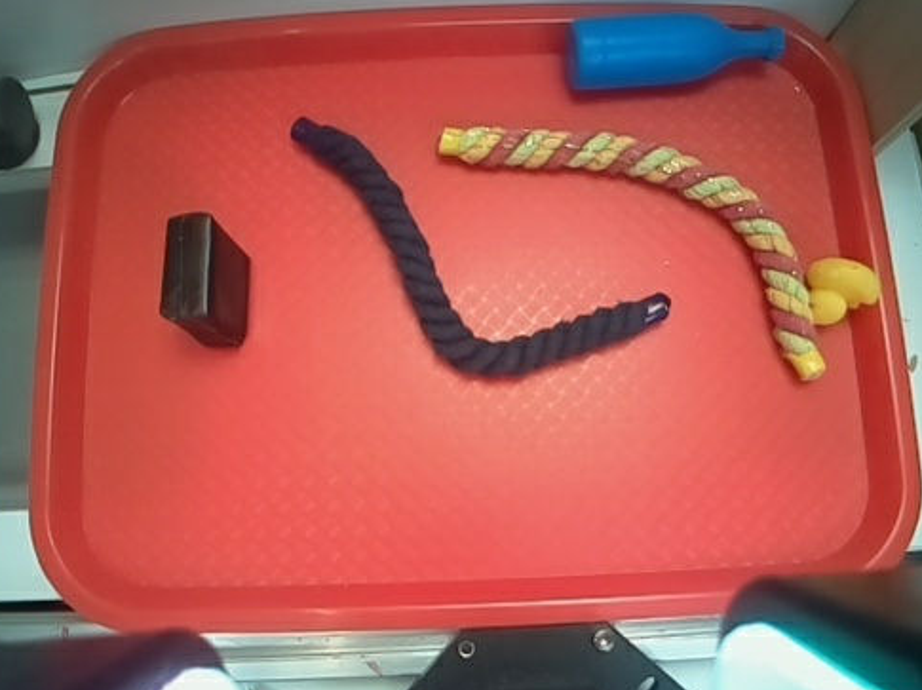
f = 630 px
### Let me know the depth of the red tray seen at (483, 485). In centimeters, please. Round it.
around 30cm

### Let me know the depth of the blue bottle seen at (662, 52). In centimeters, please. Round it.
around 30cm

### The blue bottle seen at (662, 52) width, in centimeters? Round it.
around 3cm

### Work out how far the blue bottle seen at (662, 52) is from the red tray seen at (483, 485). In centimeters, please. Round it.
around 23cm

